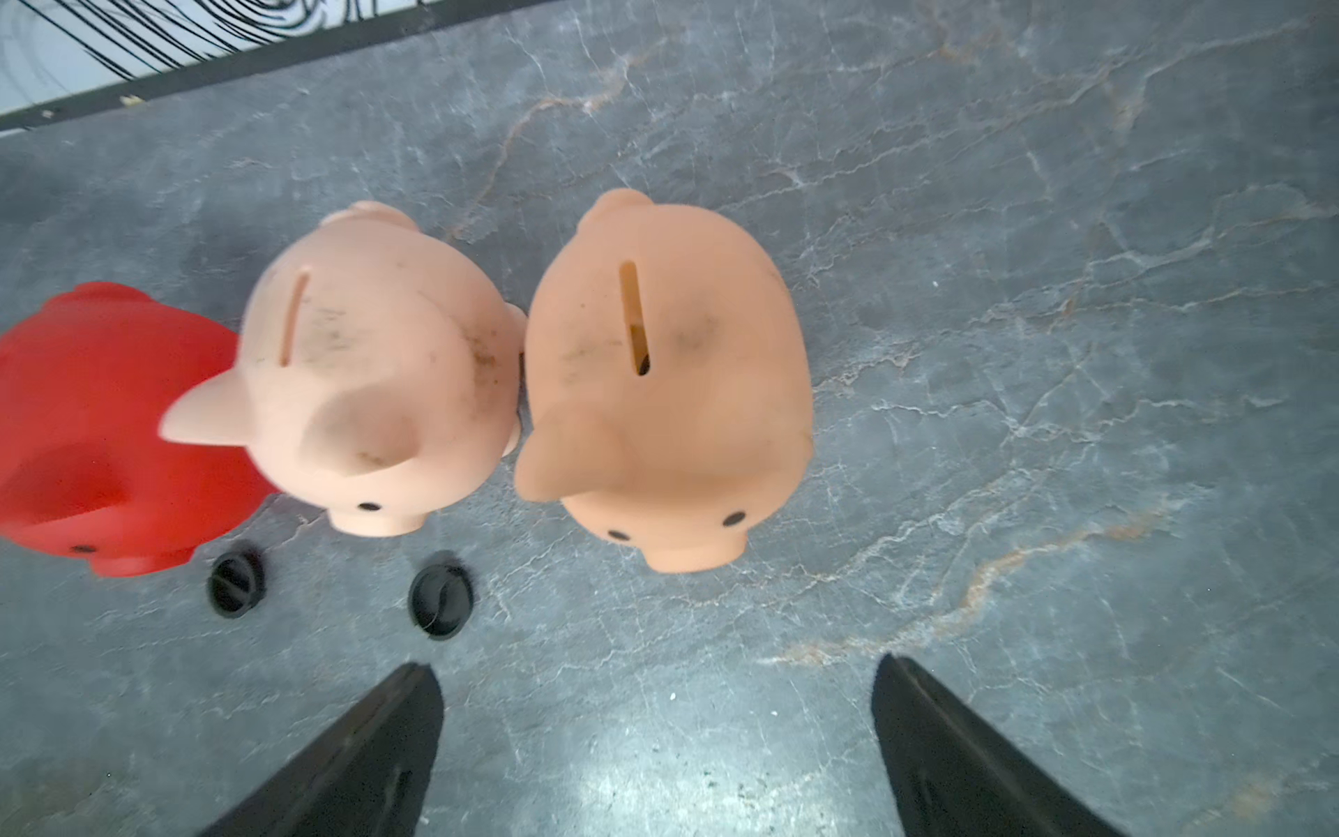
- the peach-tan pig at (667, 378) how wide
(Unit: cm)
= 9.5
